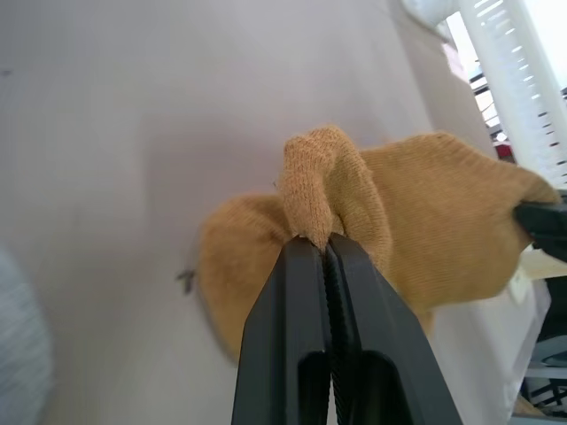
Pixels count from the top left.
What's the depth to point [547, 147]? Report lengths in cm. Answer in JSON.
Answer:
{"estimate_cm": 30.6}
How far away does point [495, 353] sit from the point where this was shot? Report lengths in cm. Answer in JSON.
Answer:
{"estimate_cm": 30.4}
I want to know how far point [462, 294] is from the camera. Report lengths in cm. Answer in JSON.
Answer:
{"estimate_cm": 16.6}
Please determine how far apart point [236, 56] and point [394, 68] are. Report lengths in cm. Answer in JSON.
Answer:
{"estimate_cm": 21.6}
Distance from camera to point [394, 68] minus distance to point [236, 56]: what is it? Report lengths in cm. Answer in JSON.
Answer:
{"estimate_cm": 16.1}
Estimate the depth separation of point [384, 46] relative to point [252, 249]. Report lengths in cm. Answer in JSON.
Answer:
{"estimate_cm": 21.6}
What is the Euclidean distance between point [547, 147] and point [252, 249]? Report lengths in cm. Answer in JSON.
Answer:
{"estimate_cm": 31.8}
